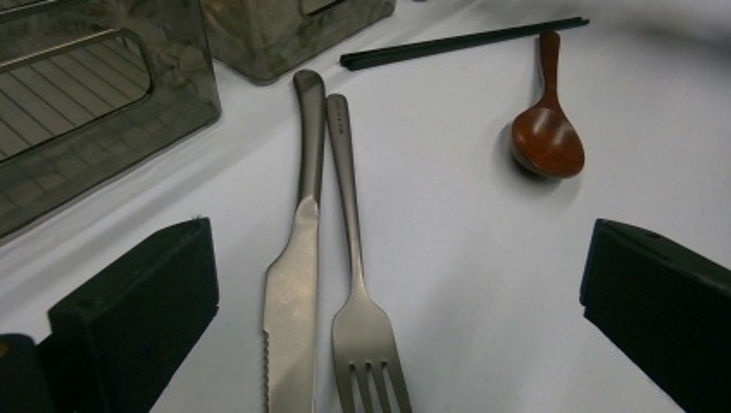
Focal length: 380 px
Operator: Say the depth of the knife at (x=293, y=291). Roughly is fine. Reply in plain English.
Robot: About 15 cm from the camera.
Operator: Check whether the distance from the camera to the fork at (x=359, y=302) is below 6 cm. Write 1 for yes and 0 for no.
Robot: 0
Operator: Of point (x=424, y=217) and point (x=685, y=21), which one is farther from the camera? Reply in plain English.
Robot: I think point (x=685, y=21).
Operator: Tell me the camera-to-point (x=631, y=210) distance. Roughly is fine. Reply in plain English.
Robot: Maybe 20 cm.
